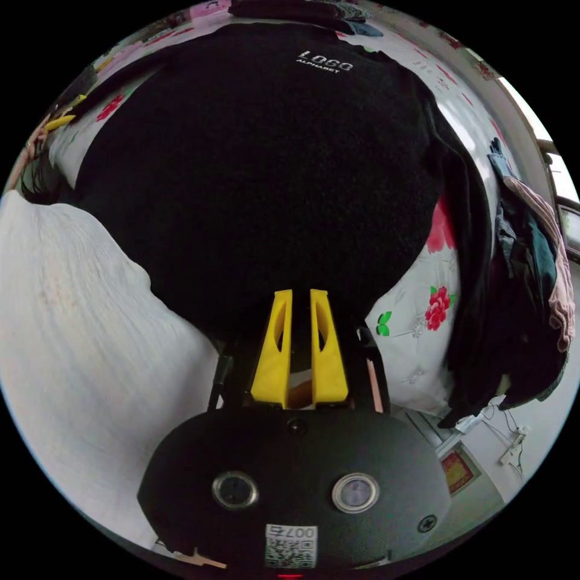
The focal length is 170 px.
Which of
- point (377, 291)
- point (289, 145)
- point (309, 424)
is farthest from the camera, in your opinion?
point (377, 291)

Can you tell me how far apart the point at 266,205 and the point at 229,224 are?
0.138 feet

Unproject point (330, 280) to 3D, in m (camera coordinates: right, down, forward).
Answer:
(0.044, -0.015, 0.175)

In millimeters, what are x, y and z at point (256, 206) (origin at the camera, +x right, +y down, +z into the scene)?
(-33, -88, 154)

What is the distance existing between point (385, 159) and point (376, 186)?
0.143 feet

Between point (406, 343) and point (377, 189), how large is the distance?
0.232 metres

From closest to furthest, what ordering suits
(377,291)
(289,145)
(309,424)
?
1. (309,424)
2. (289,145)
3. (377,291)

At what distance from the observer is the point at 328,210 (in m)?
0.159

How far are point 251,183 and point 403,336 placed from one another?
29.2 centimetres

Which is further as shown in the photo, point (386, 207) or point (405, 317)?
point (405, 317)

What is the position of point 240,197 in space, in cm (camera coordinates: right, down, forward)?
(-4.8, -9.7, 15.0)

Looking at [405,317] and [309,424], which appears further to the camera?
[405,317]

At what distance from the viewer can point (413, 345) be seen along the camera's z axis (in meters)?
0.235

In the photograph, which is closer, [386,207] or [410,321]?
[386,207]

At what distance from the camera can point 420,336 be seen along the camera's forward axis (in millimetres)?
233

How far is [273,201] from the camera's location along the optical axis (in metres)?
0.154

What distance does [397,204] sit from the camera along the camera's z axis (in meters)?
0.159

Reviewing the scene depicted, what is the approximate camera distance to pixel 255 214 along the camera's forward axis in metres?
0.157

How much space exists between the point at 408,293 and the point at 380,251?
0.096 meters

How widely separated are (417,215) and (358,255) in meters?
0.103

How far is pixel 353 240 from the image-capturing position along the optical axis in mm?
168

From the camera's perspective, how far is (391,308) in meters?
0.212

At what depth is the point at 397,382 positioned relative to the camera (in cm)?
25.4
